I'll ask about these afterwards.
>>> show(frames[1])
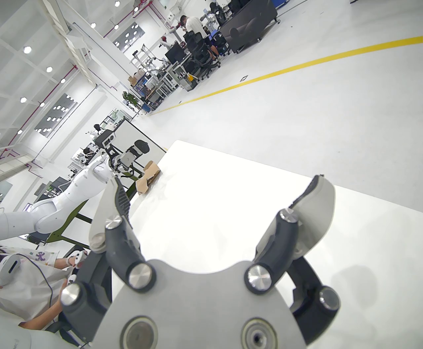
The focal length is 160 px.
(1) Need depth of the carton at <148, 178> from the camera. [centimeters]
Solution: 75.9
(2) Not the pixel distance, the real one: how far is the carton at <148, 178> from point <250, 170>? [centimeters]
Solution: 54.1
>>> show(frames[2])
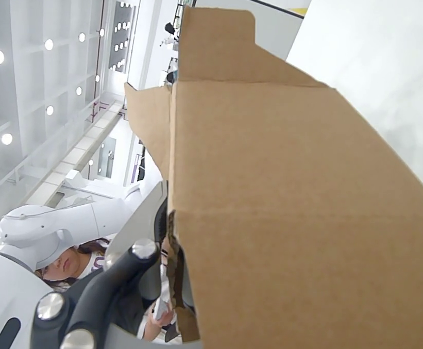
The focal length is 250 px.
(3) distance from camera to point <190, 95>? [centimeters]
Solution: 10.6
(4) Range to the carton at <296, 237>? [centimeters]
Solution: 6.2
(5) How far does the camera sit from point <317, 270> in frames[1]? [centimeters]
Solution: 20.2
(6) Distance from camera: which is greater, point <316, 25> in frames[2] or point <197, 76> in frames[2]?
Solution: point <316, 25> in frames[2]
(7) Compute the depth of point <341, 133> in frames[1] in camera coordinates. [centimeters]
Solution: 93.3
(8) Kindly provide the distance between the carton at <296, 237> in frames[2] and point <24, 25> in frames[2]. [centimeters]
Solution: 592.0
